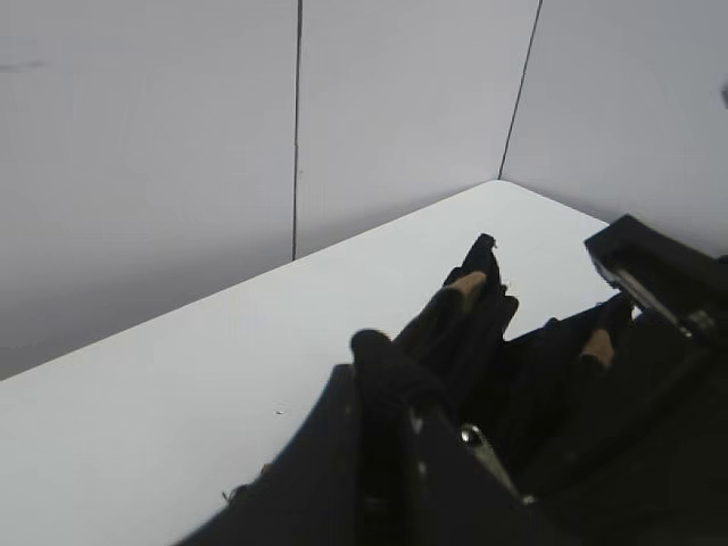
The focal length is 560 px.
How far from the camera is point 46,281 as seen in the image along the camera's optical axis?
489 millimetres

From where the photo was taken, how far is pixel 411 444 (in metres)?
0.085

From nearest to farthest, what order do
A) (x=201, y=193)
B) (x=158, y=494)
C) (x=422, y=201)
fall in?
1. (x=158, y=494)
2. (x=201, y=193)
3. (x=422, y=201)

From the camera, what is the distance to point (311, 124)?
58.9cm

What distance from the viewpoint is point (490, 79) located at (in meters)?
0.739

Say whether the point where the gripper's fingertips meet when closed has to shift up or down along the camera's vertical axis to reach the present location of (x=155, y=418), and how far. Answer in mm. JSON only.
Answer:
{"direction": "down", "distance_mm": 99}

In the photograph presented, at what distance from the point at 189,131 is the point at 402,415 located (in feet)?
1.526

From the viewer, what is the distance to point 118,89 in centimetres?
45.4

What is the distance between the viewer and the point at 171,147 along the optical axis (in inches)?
19.82

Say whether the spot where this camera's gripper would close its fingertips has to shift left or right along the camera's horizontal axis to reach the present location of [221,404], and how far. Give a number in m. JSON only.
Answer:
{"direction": "left", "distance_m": 0.119}

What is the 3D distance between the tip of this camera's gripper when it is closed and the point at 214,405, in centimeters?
37.2

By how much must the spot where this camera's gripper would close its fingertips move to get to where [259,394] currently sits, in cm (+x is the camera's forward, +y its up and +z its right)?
(34.6, -8.5, -8.9)

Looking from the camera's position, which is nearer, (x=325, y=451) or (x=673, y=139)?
(x=325, y=451)

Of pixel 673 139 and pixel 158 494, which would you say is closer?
pixel 158 494

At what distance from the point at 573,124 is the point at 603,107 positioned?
0.147 feet

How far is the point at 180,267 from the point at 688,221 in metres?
0.615

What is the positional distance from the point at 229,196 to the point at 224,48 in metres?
0.142

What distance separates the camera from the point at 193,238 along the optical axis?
0.562 m

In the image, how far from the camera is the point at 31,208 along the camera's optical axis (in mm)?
454

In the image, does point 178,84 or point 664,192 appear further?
point 664,192

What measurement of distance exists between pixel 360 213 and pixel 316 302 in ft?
0.547

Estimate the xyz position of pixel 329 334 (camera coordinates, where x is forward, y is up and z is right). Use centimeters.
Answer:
(52.9, -7.6, -3.3)

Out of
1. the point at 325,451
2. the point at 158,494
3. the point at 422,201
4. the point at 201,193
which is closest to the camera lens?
the point at 325,451

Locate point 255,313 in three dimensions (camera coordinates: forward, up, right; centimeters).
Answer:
(55.9, -5.9, -10.9)

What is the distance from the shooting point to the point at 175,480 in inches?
15.95

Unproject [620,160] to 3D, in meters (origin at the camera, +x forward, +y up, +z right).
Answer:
(0.742, 0.123, 0.337)

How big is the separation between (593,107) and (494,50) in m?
0.153
